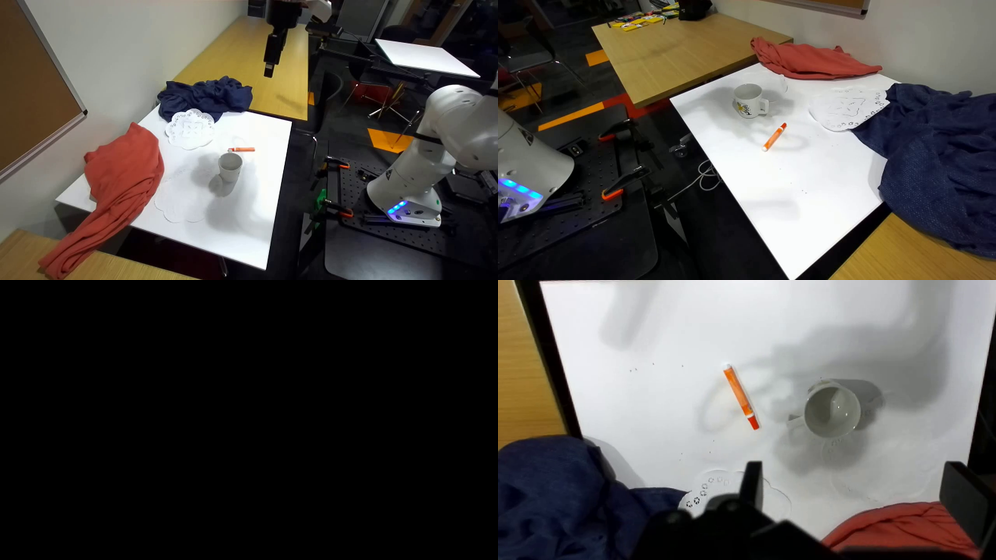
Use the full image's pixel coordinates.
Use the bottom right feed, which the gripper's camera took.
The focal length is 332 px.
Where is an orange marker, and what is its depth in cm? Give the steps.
Position in the image: (741, 396)
Endpoints: (726, 367), (757, 429)
Apparent size = sqrt((757 - 726)^2 + (429 - 367)^2) = 69 px
Physical size: about 12.9 cm
Distance from the camera = focal length * physical size / apparent size = 332 * 12.9 / 69 = 62.1 cm
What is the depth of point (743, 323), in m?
0.573
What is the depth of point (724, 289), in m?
0.551
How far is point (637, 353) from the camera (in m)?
0.582
